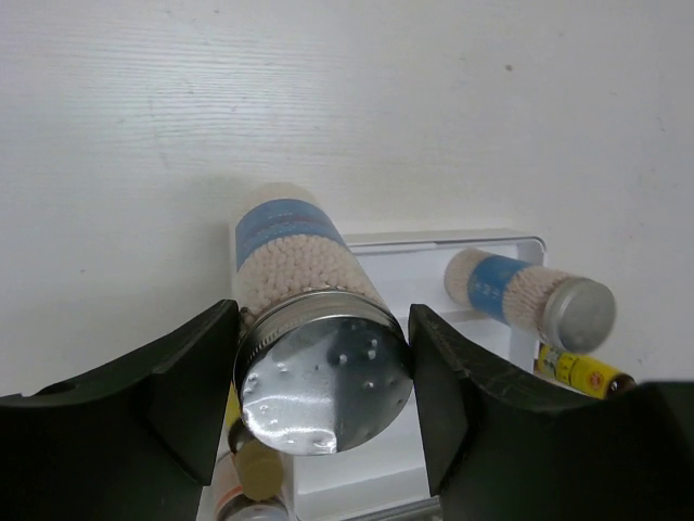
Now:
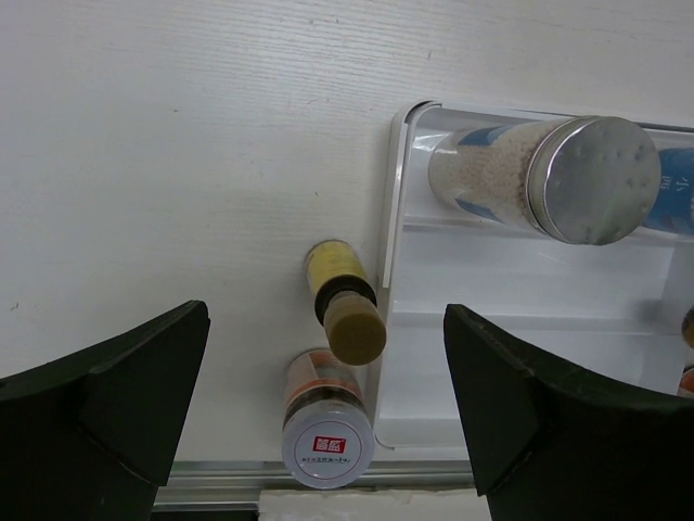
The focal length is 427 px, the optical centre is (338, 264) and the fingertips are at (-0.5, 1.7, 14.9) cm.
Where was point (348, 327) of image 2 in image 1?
[256, 477]
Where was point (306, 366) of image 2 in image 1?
[229, 470]
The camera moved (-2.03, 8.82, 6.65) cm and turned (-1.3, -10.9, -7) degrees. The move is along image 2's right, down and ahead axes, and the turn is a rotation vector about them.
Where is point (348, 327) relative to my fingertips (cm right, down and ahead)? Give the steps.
Same point in image 1: (256, 477)
Lens distortion: small
Without the rotation = (256, 477) rotated by (1.3, 10.9, 7) degrees = (315, 454)
Parallax in y = 454 - 327 = 127 px
Pixels from centre = 454 - 264 = 190 px
Depth = (focal length · move down - pixels from centre · move ahead) / parallax = (427 · 8.82 - 190 · 6.65) / 127 = (3766.14 - 1263.5) / 127 = 2502.64 / 127 = 19.7 cm
Right of the camera = (x - centre x) · depth / focal length = (348 - 338) · 19.7 / 427 = 0.5 cm
Down from the camera = (y - centre y) · depth / focal length = (327 - 264) · 19.7 / 427 = 2.9 cm
Offset = (right, down, depth) - fingertips = (0.5, 2.9, 19.7) - (-0.5, 1.7, 14.9) = (1.0, 1.2, 4.8) cm
Would the fingertips close on that exact spot? no
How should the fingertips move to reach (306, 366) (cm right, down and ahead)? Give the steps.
Same point in image 1: (229, 470)
Lens distortion: small
Without the rotation = (229, 470) rotated by (1.3, 10.9, 7) degrees = (291, 442)
Parallax in y = 442 - 366 = 76 px
Pixels from centre = 442 - 264 = 178 px
Depth = (focal length · move down - pixels from centre · move ahead) / parallax = (427 · 8.82 - 178 · 6.65) / 76 = (3766.14 - 1183.7) / 76 = 2582.44 / 76 = 34.0 cm
Right of the camera = (x - centre x) · depth / focal length = (306 - 338) · 34.0 / 427 = -2.5 cm
Down from the camera = (y - centre y) · depth / focal length = (366 - 264) · 34.0 / 427 = 8.1 cm
Offset = (right, down, depth) - fingertips = (-2.5, 8.1, 34.0) - (-0.5, 1.7, 14.9) = (-2.0, 6.4, 19.1) cm
Would the fingertips close on that exact spot? no
